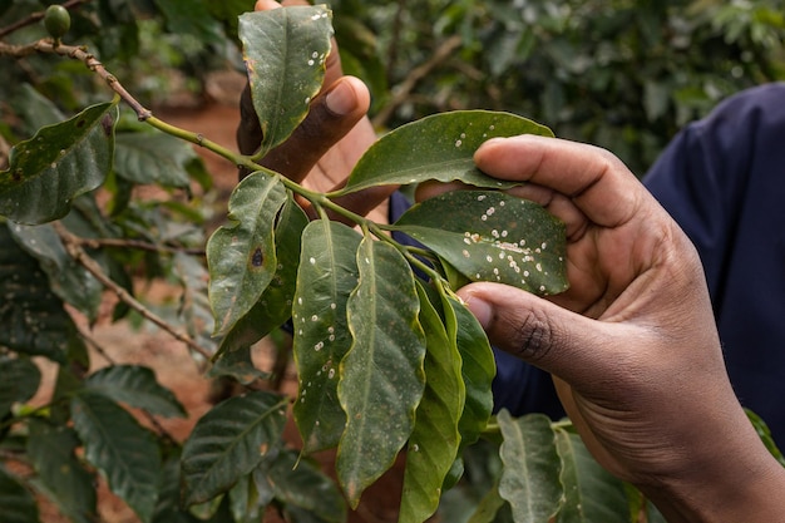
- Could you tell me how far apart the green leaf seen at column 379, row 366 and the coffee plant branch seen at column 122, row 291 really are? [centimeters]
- 24.3 centimeters
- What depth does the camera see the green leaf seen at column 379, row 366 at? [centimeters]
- 50.4 centimeters
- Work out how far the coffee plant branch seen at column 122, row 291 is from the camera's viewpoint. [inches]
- 27.4 inches
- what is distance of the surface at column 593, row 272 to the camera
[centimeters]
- 61.0 centimeters
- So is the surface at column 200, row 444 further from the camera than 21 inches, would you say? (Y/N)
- Y
